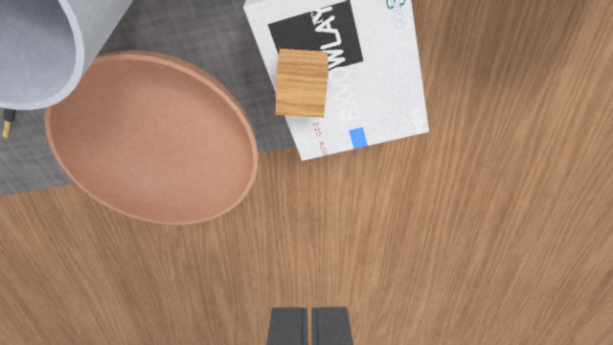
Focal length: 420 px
- sideways move to the spot at pixel (189, 24) (inches): left 3
- the box at (358, 68) left/right from fingers (inches): right 1
- gap fingertips the bowl at (154, 139) (inches): 9
- the plug at (8, 120) lateral displacement from the gripper axis (inches): left 8
